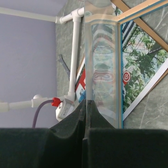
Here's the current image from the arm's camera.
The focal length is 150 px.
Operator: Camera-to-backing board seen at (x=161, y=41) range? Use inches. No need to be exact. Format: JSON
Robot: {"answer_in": 12}
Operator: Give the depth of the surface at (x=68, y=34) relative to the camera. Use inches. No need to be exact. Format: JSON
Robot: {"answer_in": 30}
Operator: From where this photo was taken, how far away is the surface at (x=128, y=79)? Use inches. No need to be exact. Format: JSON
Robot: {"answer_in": 16}
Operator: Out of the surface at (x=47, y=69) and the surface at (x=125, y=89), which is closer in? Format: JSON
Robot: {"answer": "surface at (x=125, y=89)"}
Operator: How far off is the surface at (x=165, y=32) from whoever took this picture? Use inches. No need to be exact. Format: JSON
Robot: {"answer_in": 12}
